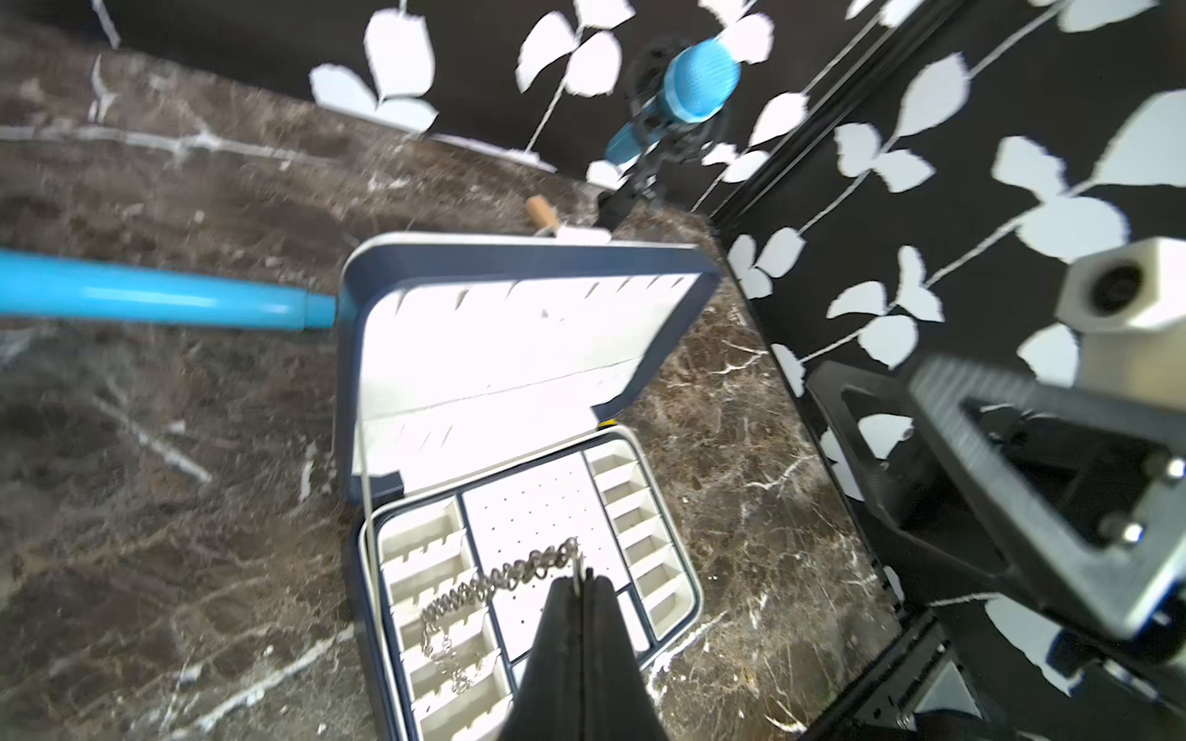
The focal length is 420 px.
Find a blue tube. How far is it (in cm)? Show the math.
Pixel: (161, 298)
Edge pixels: (164, 324), (168, 272)
Size in the image = √((168 - 164)² + (324 - 272)²) = 52 px
Real size ≈ 3.4 cm
Distance = focal length · real size / size in the image = 420 · 3.4 / 52 = 27.5 cm
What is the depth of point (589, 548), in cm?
30.8
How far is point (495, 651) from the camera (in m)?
0.248
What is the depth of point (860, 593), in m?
0.555
